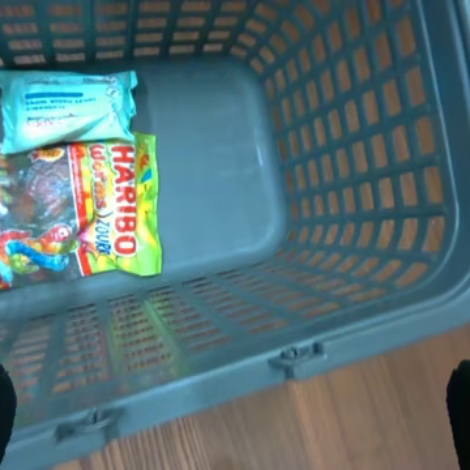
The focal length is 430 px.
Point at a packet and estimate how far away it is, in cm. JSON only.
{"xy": [56, 201], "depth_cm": 37.9}
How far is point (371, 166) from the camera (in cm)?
34.5
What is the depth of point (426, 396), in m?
0.576
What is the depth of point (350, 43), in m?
0.338
